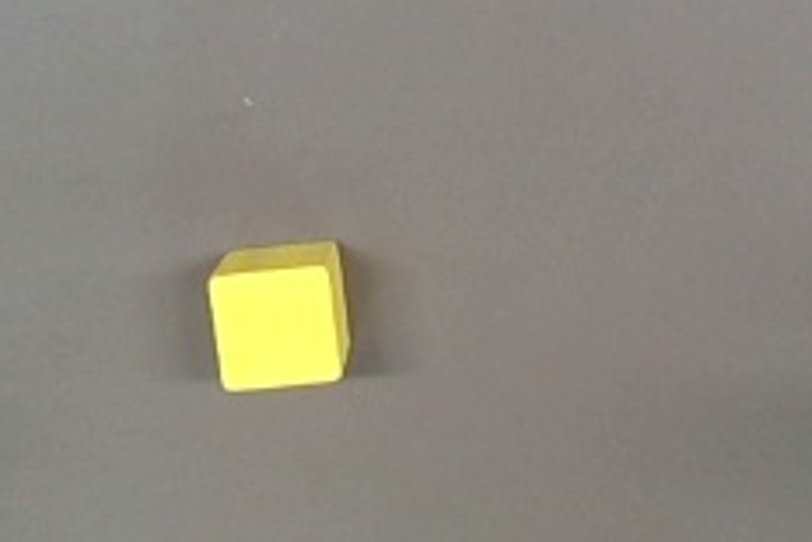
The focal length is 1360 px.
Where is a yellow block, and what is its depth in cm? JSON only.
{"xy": [278, 298], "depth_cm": 54.4}
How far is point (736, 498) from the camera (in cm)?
61.0
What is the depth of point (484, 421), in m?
0.61
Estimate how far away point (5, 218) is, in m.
0.59
